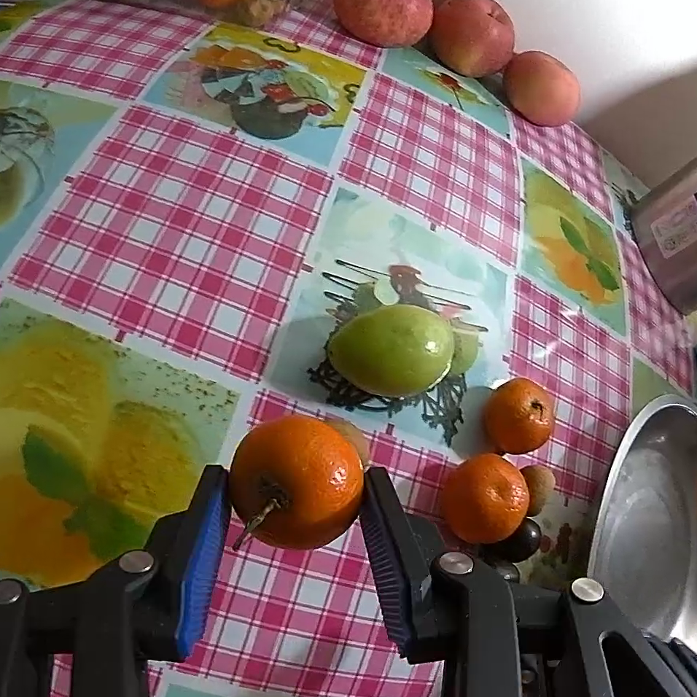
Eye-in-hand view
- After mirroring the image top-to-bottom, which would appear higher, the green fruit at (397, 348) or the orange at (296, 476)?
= the orange
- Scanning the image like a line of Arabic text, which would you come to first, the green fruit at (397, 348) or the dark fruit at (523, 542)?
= the dark fruit
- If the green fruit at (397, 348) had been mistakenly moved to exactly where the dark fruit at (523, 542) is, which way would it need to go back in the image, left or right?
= left
